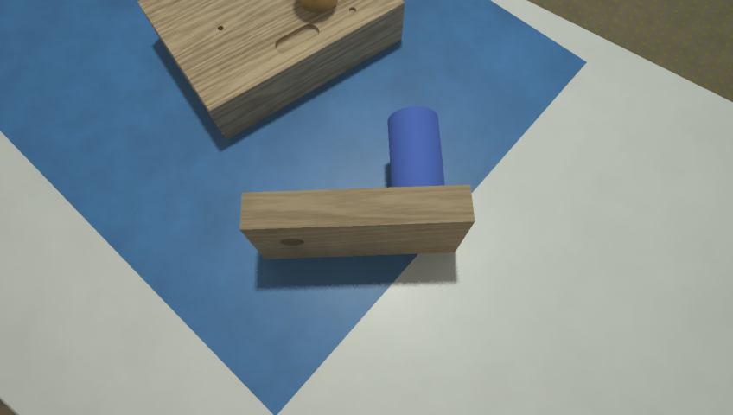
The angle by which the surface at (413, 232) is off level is 90 deg.
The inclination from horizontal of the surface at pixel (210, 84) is 0 deg.
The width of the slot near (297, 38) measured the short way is 0.7 inches.
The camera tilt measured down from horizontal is 70 deg.
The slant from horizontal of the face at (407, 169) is 26 deg.
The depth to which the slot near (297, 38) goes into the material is 0.2 inches.
